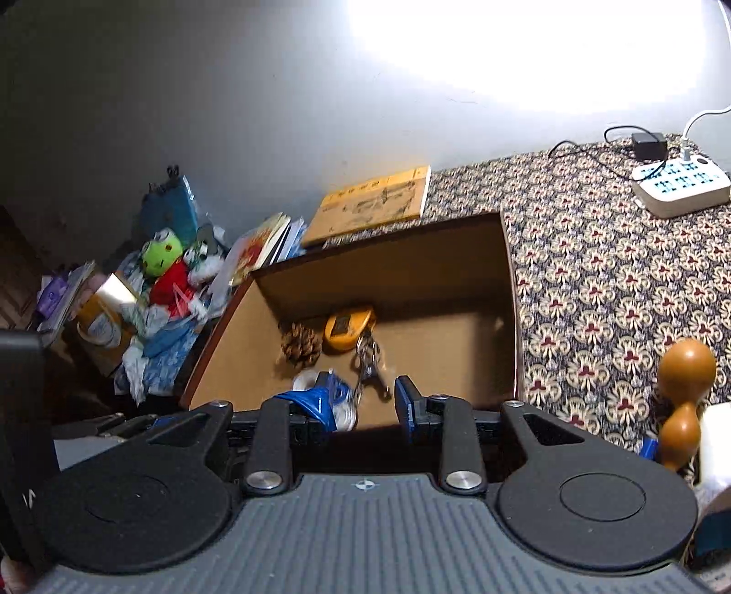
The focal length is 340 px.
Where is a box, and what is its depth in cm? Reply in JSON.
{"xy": [437, 283], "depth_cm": 37.4}
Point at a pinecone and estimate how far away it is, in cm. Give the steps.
Pixel: (300, 343)
Endpoints: (289, 362), (312, 330)
Size in the image = √((312 − 289)² + (362 − 330)²) = 39 px
Real size ≈ 4.9 cm
Distance = focal length × real size ÷ size in the image = 340 × 4.9 ÷ 39 = 42.7 cm
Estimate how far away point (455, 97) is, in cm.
52.7
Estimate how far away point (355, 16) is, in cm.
45.3
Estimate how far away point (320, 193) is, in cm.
75.9
